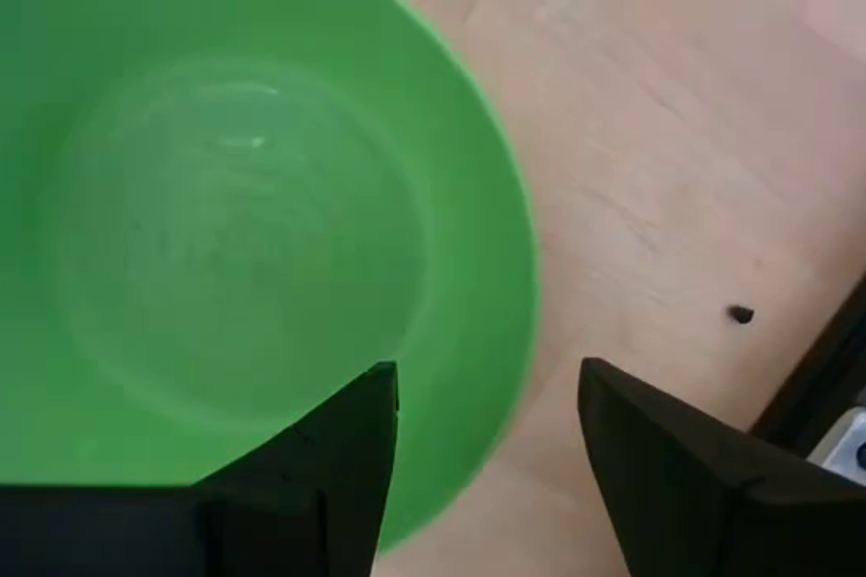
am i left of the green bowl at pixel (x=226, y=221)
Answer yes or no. no
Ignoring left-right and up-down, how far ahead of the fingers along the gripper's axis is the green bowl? In the pointing direction, the distance still to close between the jaws and the green bowl is 1.1 in.
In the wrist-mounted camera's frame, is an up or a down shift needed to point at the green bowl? In the camera picture, the vertical way to aim at the green bowl is up.
